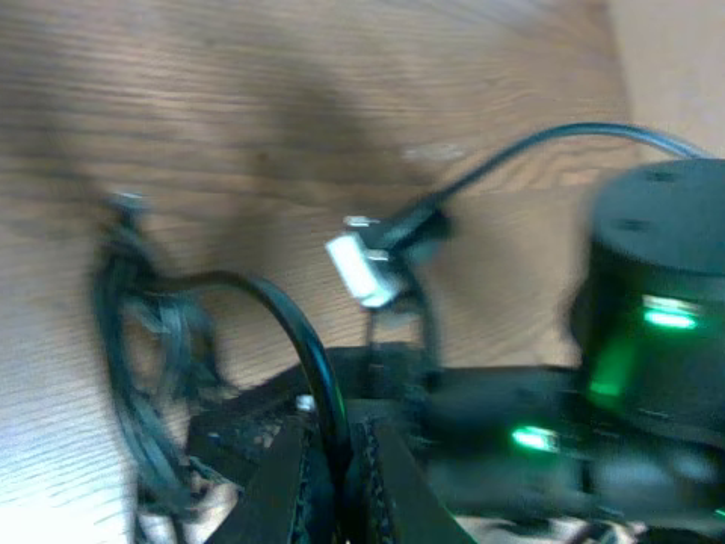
Question: Is the spot at pixel (379,239) located more distant from the camera compared to the spot at pixel (526,228)? Reply YES or NO.
Answer: NO

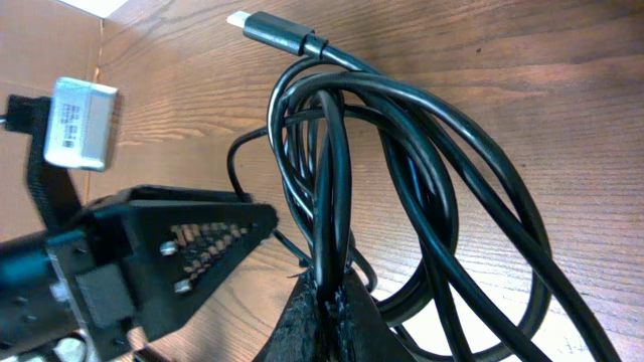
Question: Is the spot at pixel (204,251) located more distant from the camera compared to the spot at pixel (530,17)? Reply YES or NO.
Answer: NO

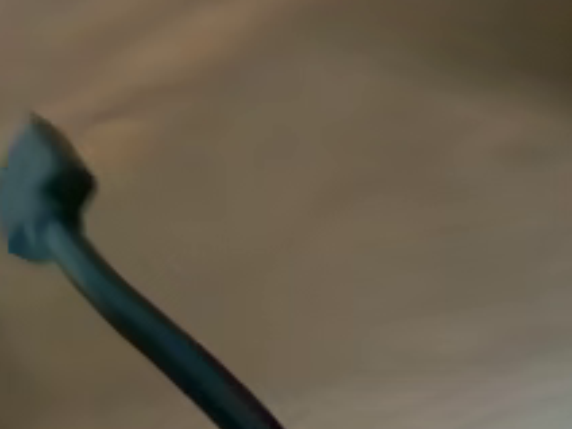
Question: Is the spot at pixel (454,39) located more distant from the camera compared to the spot at pixel (4,117)? Reply YES or NO.
Answer: NO

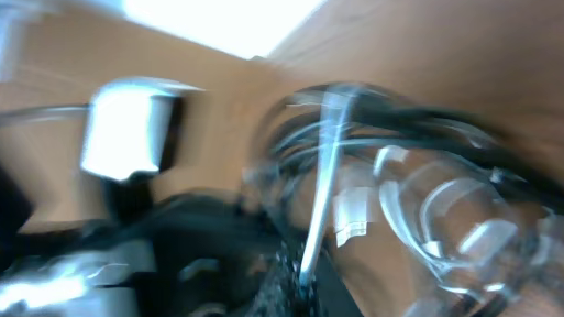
Question: Is the spot at pixel (87,87) located more distant from the camera compared to the spot at pixel (332,77)? Reply YES or NO.
Answer: YES

